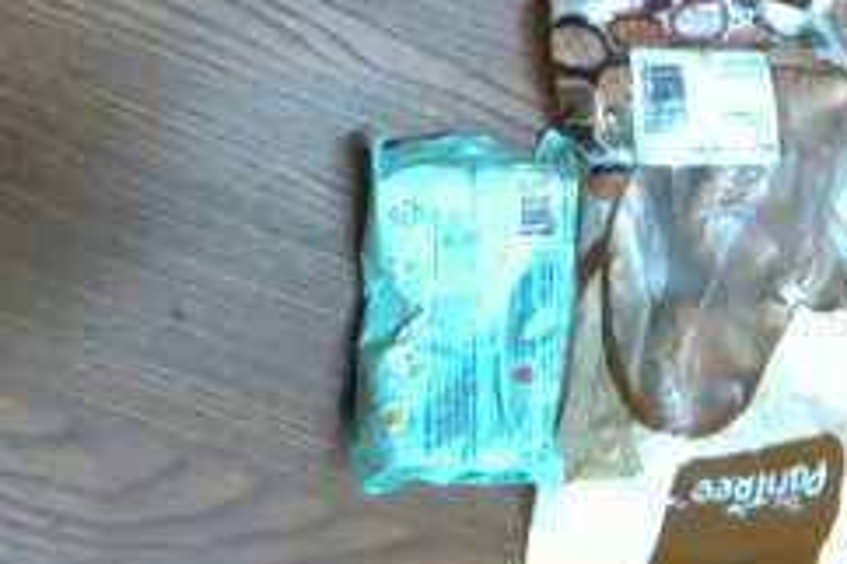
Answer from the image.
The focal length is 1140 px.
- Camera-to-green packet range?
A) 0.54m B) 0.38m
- B)
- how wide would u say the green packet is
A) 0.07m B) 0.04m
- A)
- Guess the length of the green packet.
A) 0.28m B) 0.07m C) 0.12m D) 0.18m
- C)
